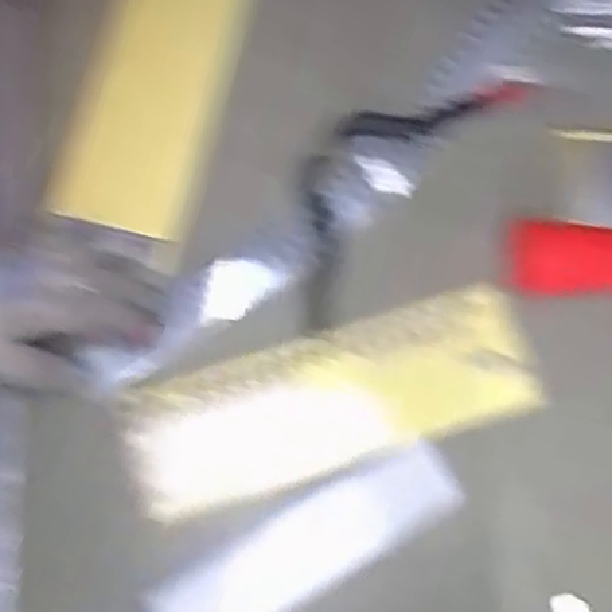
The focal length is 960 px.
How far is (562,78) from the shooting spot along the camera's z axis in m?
0.688

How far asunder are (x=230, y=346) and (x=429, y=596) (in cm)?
21.8

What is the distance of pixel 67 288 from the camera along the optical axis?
1.854 feet

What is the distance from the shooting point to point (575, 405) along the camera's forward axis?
0.624 m

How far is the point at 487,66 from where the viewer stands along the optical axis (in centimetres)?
68.9

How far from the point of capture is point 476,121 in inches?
26.63

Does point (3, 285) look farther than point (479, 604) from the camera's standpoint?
No

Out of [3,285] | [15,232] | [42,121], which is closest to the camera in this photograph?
[3,285]

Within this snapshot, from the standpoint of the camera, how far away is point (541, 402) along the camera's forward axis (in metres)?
0.627

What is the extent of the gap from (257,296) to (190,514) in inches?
5.78

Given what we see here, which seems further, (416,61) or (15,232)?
(416,61)

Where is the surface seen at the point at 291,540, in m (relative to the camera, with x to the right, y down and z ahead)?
(-0.009, 0.146, 0.593)

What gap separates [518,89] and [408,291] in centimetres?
16.8

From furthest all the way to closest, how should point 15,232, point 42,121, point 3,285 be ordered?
point 42,121, point 15,232, point 3,285

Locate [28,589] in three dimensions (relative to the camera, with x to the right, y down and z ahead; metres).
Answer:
(-0.170, 0.174, 0.581)

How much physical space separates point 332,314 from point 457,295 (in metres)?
0.090

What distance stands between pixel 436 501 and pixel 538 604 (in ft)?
0.357

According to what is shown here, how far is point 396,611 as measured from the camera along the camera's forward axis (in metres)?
0.647

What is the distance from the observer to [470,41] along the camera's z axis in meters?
0.692

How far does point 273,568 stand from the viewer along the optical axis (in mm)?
590

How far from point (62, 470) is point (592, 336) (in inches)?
13.85

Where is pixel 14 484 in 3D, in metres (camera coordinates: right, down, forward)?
(-0.184, 0.113, 0.598)

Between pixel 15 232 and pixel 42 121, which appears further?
pixel 42 121
